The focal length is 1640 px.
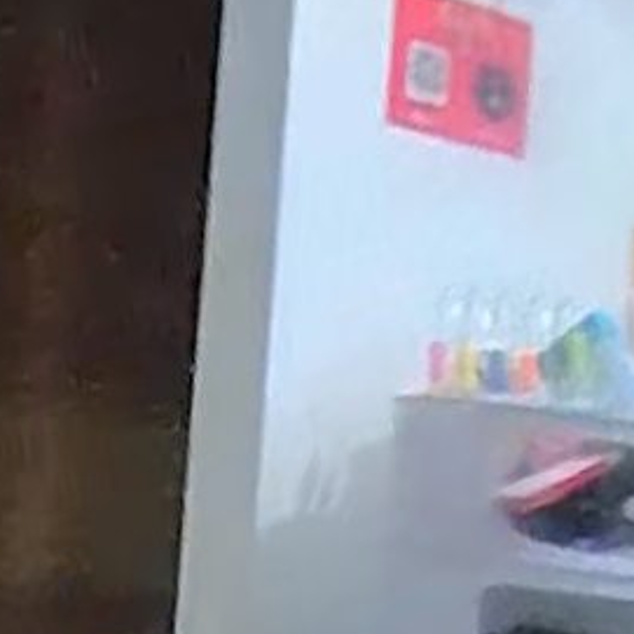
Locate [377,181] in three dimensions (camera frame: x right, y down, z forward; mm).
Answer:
(50, -111, 1357)

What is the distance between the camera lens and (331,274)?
4.457 ft

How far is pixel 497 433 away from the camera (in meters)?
1.111

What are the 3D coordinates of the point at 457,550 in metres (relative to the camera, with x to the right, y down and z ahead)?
(0.096, 0.161, 1.116)

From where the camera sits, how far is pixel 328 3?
1.284 meters

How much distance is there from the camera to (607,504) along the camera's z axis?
106.7cm

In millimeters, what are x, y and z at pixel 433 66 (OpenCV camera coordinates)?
(96, -204, 1354)

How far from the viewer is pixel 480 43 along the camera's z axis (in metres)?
1.385

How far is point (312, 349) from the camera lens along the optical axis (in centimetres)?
128.7

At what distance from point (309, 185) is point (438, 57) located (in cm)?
15.2

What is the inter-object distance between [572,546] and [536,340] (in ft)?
0.830

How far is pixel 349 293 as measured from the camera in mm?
1356

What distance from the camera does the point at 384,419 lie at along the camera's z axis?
1273mm

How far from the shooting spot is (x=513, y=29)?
1400 millimetres
